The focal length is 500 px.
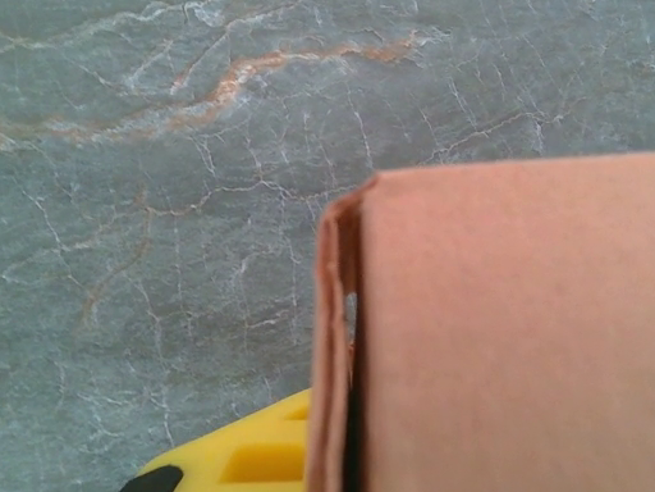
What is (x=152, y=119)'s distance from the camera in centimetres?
16.5

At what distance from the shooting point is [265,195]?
0.562 feet

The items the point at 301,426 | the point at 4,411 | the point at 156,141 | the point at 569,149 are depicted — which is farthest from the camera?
the point at 569,149

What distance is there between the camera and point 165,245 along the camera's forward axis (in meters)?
0.16

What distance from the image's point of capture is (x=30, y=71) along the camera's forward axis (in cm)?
15.8

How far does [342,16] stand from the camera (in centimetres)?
19.1

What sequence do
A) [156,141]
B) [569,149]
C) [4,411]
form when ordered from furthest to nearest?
[569,149] → [156,141] → [4,411]

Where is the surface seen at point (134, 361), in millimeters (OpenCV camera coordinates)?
(-57, 34, 152)

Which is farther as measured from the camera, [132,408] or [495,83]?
[495,83]

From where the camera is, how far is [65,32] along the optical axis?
0.16 meters

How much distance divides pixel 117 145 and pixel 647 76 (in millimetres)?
238

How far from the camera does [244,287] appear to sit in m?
0.16

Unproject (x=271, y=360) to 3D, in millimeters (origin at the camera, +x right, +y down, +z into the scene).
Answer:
(-18, 36, 163)

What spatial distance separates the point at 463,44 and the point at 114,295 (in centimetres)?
16.4

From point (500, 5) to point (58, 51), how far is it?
0.18 metres

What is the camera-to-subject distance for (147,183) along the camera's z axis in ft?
0.53

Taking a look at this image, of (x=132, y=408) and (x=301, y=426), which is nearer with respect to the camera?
(x=301, y=426)

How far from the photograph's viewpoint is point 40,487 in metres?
0.14

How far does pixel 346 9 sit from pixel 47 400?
0.17 meters

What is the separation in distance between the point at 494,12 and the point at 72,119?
0.17 m

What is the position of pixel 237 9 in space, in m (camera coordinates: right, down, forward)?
(-0.033, -0.086, 0.180)

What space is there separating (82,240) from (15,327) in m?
0.03

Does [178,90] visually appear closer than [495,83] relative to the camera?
Yes
